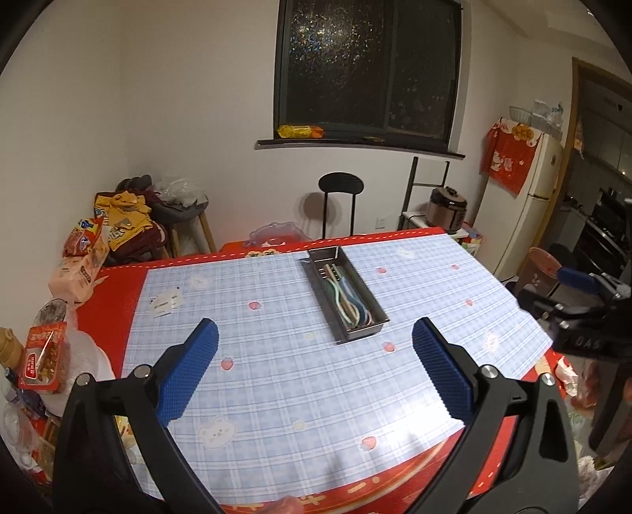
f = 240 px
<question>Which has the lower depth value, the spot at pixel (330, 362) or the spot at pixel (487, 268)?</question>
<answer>spot at pixel (330, 362)</answer>
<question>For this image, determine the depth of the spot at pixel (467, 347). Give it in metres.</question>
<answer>0.45</answer>
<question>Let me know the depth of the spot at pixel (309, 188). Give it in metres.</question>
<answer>1.44</answer>
